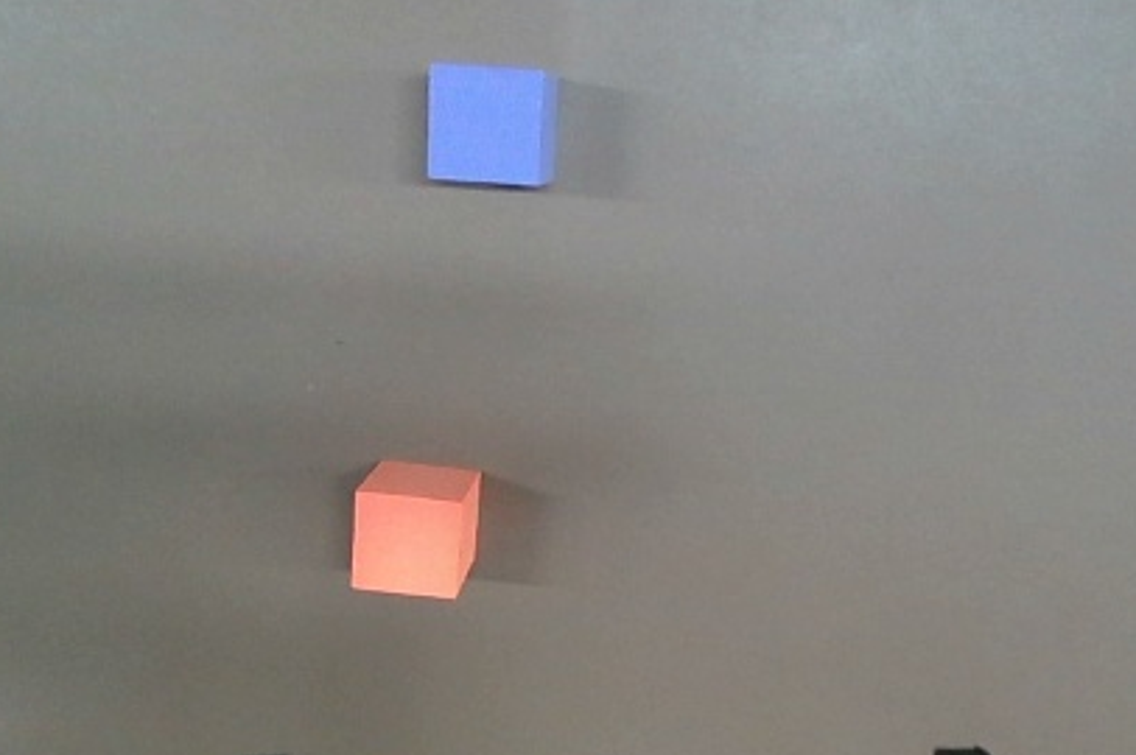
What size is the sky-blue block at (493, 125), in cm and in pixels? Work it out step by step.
True size ≈ 6.6 cm
Endpoints: (430, 123), (556, 128)
Apparent size = √((556 − 430)² + (128 − 123)²) = 126 px
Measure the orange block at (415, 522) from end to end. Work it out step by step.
True size ≈ 7.9 cm
Endpoints: (409, 595), (421, 464)
Apparent size = √((421 − 409)² + (595 − 464)²) = 132 px
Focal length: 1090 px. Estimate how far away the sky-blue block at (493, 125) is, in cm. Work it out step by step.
Distance from the camera = focal length × true size ÷ apparent size = 1090 × 6.6 ÷ 126 = 57.1 cm
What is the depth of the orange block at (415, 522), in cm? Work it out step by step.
Distance from the camera = focal length × true size ÷ apparent size = 1090 × 7.9 ÷ 132 = 65.2 cm
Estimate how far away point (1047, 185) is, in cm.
62.6
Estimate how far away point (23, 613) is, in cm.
70.4
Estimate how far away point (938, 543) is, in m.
0.677
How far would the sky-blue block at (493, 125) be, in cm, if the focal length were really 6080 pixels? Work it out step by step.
Distance from the camera = focal length × true size ÷ apparent size = 6080 × 6.6 ÷ 126 = 318.5 cm
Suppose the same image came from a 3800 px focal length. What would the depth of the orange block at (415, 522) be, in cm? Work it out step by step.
Distance from the camera = focal length × true size ÷ apparent size = 3800 × 7.9 ÷ 132 = 227.4 cm
